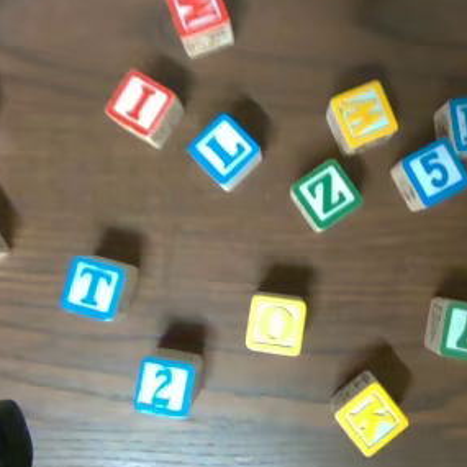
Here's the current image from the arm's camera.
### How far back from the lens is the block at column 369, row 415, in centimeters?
29.0

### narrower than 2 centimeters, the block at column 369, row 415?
no

